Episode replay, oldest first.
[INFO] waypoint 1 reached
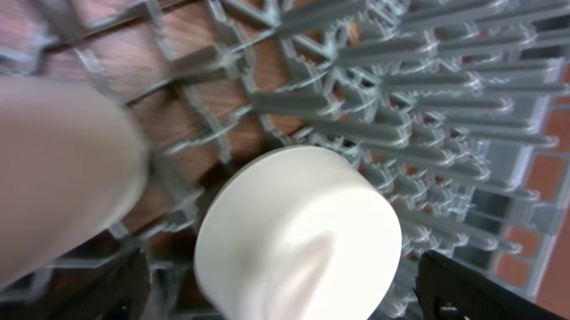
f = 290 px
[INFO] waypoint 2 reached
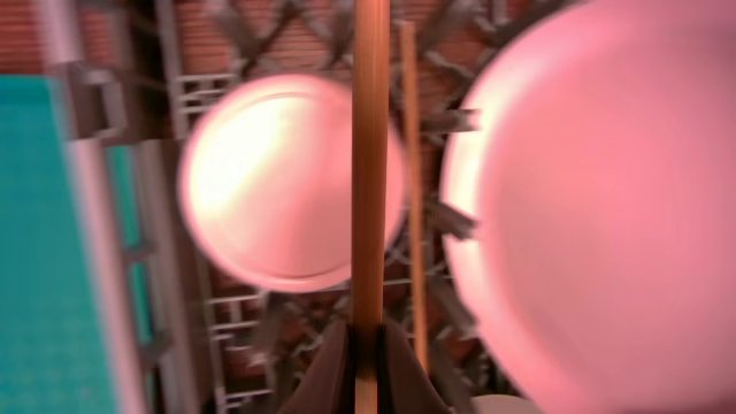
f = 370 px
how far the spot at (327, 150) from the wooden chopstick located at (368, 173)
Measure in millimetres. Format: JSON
{"estimate_mm": 88}
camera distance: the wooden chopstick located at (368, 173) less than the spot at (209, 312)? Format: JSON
{"estimate": true}
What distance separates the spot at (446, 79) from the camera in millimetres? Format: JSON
{"estimate_mm": 252}
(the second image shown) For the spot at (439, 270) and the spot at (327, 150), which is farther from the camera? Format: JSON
{"estimate": "spot at (439, 270)"}
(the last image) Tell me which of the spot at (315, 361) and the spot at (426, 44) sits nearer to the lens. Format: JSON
{"estimate": "spot at (315, 361)"}
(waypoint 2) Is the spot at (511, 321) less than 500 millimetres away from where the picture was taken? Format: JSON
{"estimate": true}
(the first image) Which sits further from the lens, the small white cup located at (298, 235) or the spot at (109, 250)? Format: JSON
{"estimate": "spot at (109, 250)"}
